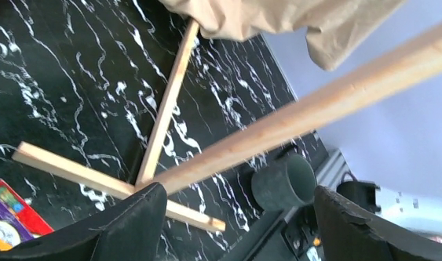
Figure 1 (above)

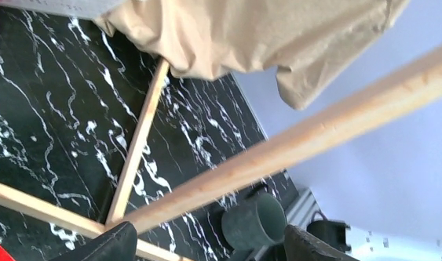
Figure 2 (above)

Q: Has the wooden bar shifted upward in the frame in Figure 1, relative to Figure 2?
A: Yes
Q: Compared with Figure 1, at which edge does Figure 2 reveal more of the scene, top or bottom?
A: Top
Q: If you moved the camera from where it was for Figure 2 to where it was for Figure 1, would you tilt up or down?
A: Down
